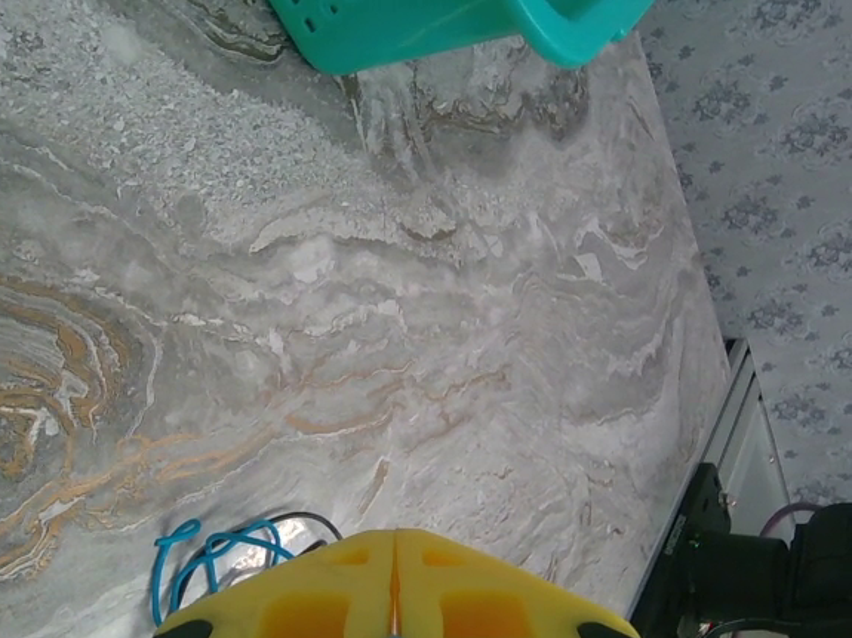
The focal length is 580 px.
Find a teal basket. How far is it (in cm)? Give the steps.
Pixel: (345, 31)
Edges: (286, 31), (630, 31)
Apparent size = 630 - 286 = 344 px
Physical size ~ 12.2 cm
Distance = focal length * physical size / apparent size = 580 * 12.2 / 344 = 20.6 cm
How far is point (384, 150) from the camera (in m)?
0.257
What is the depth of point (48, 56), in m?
0.163
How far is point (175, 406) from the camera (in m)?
0.178
